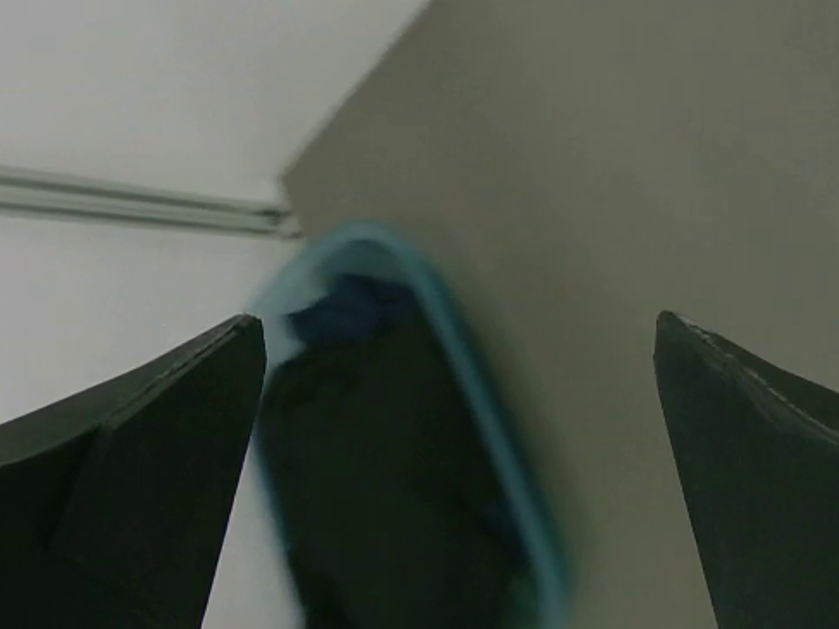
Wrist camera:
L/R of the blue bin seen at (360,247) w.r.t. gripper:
left
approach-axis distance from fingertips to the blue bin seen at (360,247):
0.267 m
